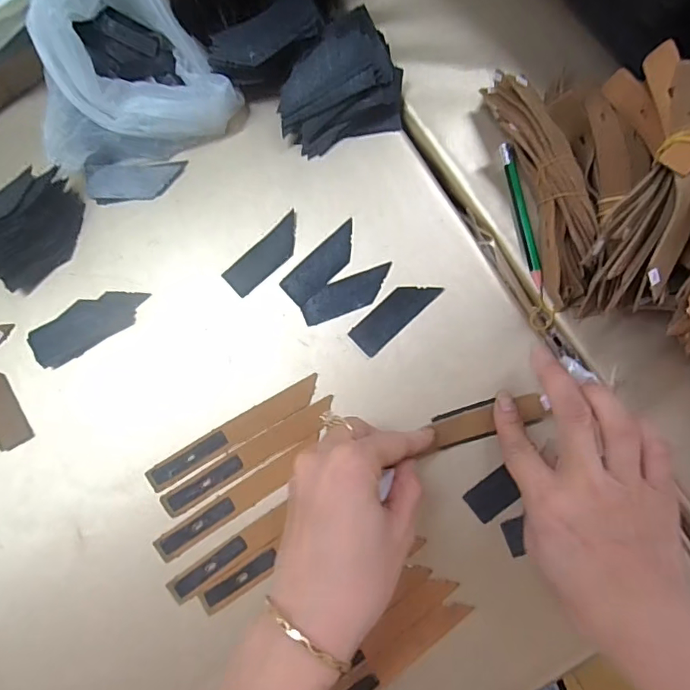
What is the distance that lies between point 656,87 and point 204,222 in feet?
0.930

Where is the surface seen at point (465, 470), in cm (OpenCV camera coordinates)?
(7.7, 8.0, 31.4)

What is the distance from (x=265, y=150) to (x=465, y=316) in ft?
0.591

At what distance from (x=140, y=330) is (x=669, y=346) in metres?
0.345

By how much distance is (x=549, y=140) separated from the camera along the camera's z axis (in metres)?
0.298

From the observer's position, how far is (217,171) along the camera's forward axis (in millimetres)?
347

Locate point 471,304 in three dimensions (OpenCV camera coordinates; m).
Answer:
(0.084, -0.027, 0.326)

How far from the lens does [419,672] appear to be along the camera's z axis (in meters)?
0.300

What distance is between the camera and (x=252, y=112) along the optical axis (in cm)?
34.9

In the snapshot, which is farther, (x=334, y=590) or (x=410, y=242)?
(x=410, y=242)

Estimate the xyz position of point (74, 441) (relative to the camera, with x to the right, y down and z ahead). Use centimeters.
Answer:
(-18.1, 6.4, 32.7)

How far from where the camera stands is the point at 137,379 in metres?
0.331

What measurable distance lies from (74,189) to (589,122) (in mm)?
335

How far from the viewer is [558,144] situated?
29.7 centimetres

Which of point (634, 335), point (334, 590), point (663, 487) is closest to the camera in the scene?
point (334, 590)

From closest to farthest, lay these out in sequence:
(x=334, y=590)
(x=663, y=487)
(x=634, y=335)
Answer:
(x=334, y=590) < (x=663, y=487) < (x=634, y=335)

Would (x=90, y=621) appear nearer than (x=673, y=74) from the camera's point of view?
No

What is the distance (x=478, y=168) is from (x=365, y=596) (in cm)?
27.1

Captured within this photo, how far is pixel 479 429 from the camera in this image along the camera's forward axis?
12.24 inches

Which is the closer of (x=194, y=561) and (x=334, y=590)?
(x=334, y=590)

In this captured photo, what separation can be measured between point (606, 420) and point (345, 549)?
14.6cm

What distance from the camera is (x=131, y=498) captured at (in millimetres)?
321

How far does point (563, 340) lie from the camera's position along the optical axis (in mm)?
323
